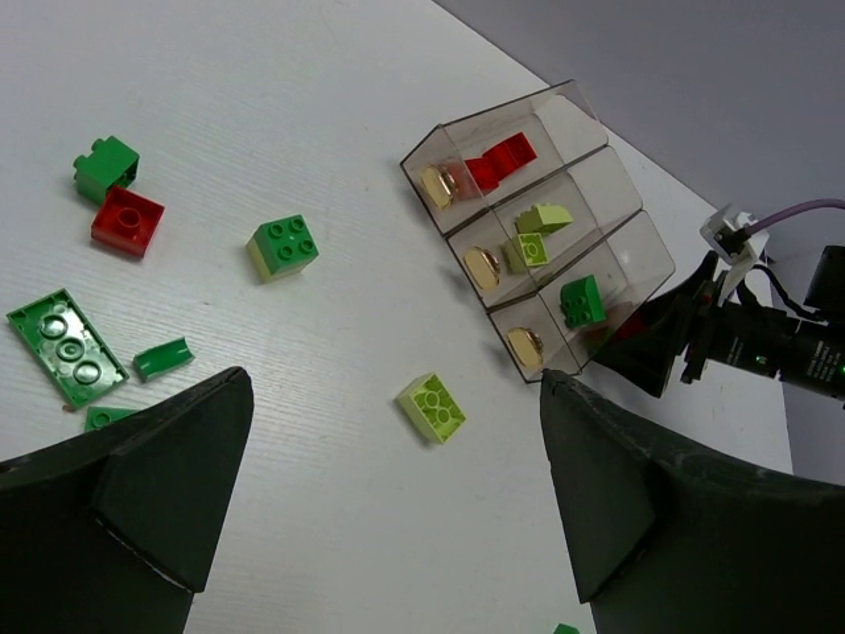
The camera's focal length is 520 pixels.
**Question:** If crop_x is updated from the red lego at [127, 218]'s center x to the pale green lego at [427, 402]'s center x, does the crop move toward the left or right? Answer in JSON.
**Answer:** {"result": "right"}

**Question:** If the robot exchanged the positions of the red lego at [127, 218] and the pale green lego at [427, 402], would the red lego at [127, 218] appear on the left or right of the pale green lego at [427, 402]? Answer in JSON.
**Answer:** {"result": "right"}

